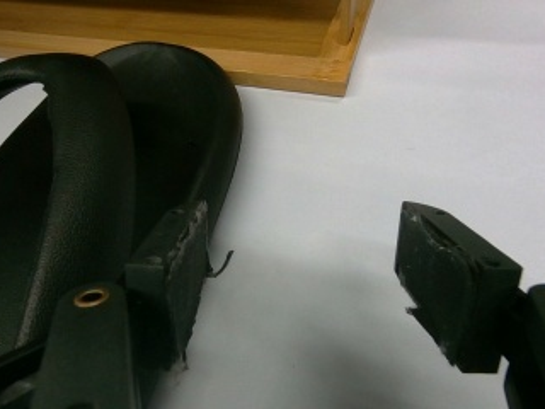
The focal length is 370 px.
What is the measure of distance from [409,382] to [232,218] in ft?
0.29

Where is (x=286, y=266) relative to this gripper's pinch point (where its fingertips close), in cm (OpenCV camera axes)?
(-0.3, 1.8, 3.2)

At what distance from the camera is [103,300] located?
6.3 centimetres

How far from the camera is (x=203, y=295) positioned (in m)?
0.14

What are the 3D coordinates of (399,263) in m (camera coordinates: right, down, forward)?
(0.034, 0.016, 0.100)

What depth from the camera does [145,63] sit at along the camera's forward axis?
201 millimetres

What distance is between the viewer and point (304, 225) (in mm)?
155

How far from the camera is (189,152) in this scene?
0.16 m

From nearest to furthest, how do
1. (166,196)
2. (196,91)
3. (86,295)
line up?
(86,295), (166,196), (196,91)

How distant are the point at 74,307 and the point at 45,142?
144 mm

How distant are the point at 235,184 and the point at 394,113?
0.290 ft

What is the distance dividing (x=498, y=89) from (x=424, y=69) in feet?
0.13

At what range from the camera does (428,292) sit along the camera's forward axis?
8.4 centimetres

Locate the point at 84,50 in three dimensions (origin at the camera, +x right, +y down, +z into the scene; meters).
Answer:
(-0.123, -0.101, 0.240)

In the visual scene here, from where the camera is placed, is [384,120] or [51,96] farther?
[384,120]

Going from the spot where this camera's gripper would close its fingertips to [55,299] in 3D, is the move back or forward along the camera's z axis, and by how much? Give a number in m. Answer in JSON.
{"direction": "back", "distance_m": 0.028}

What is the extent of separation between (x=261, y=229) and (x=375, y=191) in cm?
5.2

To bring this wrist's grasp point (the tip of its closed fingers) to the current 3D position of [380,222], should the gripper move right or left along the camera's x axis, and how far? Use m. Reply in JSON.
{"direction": "right", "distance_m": 0.036}

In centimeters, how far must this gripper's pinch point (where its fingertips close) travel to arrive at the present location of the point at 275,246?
4.0

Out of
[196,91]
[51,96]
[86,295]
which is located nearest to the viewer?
[86,295]

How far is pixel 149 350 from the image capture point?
7.2 centimetres

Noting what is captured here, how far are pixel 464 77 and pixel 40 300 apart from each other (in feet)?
0.70

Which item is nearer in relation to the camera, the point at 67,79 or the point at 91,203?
the point at 91,203

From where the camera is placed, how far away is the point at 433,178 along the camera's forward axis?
0.16 meters

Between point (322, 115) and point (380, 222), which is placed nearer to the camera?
point (380, 222)

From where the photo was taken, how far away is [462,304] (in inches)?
2.76

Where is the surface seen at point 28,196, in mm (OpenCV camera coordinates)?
(-104, -3, 156)
